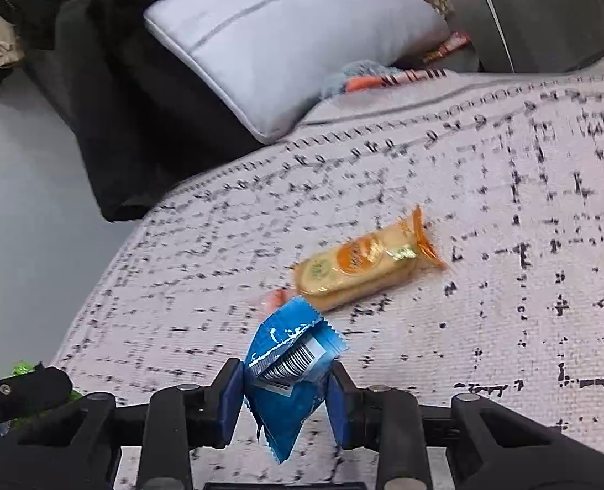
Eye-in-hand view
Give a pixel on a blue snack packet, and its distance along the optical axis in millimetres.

(290, 376), 127 millimeters

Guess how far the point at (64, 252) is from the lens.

1299 millimeters.

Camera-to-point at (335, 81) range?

436 millimeters.

